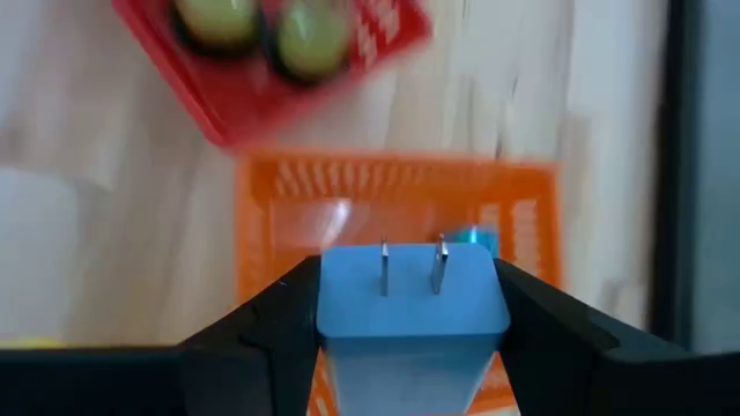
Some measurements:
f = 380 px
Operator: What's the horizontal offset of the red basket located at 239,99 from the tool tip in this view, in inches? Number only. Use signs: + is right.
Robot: -3
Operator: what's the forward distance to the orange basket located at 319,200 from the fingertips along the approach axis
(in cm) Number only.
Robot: 10
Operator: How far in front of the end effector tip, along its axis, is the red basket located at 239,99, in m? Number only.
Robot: 0.11
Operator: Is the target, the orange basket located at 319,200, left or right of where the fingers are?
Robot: left
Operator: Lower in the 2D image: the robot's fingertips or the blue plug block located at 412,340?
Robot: the blue plug block located at 412,340
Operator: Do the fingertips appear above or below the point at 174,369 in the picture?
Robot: above
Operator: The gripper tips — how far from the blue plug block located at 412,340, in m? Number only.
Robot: 0.03
